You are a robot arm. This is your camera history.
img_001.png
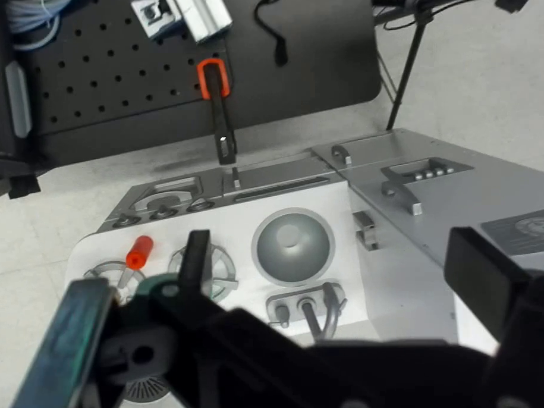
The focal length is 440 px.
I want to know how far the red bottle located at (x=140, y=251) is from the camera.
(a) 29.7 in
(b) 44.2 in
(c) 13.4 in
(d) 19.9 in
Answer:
a
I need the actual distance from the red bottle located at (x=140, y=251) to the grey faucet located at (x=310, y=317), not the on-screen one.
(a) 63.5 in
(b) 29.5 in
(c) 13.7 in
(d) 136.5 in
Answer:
c
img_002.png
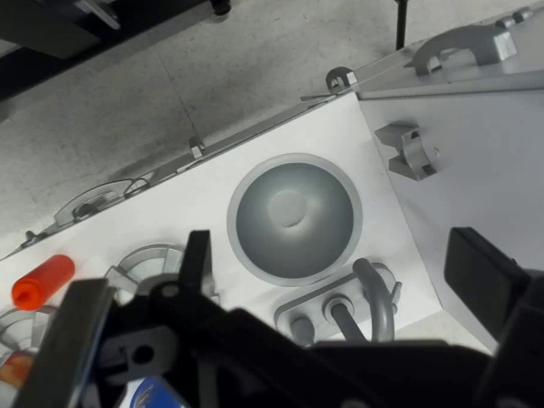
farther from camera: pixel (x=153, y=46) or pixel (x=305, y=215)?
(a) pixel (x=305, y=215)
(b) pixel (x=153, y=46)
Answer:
b
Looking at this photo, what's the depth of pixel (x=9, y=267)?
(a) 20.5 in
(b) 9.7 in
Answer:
a
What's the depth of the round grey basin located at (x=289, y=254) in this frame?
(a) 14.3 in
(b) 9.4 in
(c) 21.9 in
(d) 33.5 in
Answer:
c
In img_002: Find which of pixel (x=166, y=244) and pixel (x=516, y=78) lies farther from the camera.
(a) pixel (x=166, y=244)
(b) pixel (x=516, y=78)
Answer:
a
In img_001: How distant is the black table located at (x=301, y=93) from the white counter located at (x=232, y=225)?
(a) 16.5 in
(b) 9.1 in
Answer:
a
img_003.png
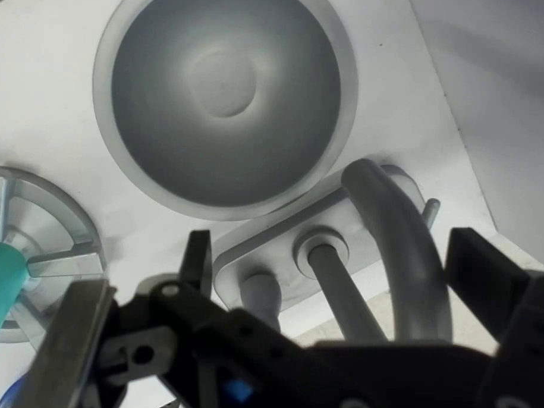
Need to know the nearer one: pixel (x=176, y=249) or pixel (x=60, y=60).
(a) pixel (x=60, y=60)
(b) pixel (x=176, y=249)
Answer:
a
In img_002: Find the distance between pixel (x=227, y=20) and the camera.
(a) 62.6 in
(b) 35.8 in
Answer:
b
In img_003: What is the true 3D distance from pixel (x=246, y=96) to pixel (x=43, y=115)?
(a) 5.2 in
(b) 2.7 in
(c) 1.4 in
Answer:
a
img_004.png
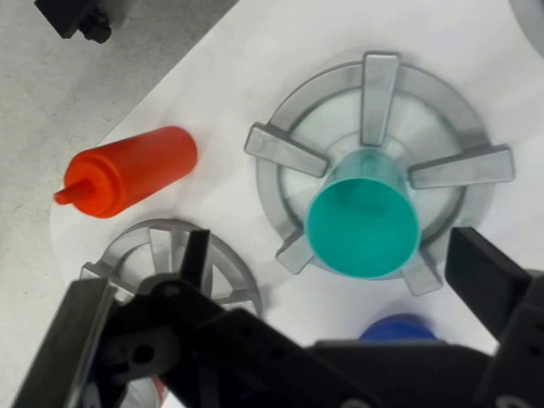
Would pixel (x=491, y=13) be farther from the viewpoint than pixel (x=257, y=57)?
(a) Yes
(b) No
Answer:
b
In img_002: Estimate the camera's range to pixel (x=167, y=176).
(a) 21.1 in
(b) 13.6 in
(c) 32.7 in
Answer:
a
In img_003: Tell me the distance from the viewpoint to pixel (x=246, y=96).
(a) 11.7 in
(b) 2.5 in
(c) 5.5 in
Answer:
a
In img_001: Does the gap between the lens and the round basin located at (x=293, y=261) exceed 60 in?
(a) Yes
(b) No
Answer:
b
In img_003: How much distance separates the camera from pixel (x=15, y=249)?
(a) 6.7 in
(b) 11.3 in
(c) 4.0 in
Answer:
b
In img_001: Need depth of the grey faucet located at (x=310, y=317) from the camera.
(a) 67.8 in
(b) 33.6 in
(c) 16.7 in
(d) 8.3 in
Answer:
b
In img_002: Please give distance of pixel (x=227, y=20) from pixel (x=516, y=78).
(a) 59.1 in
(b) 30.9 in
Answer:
b
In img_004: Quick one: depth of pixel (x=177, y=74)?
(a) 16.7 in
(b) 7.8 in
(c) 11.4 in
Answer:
c
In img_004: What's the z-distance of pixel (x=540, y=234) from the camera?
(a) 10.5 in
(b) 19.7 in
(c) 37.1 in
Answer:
a
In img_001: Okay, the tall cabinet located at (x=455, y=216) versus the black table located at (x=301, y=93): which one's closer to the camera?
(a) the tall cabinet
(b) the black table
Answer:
b
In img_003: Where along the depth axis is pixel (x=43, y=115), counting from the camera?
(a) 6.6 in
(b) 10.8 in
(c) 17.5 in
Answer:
b
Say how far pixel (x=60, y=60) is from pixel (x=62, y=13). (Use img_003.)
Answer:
1.1 in
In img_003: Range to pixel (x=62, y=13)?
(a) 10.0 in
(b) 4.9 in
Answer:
a
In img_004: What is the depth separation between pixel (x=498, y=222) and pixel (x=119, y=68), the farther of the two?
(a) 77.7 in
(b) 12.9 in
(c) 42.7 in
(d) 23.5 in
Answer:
d
